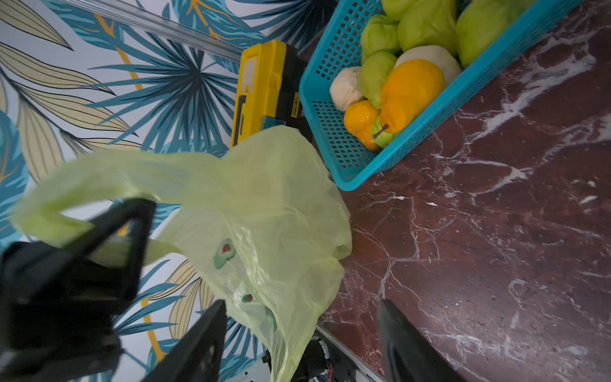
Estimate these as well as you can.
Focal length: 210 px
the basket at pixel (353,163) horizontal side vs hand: right
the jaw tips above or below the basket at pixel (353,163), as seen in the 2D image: below
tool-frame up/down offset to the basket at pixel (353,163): down: 0.045 meters
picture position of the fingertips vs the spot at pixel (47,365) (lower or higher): higher
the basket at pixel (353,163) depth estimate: 0.378 meters
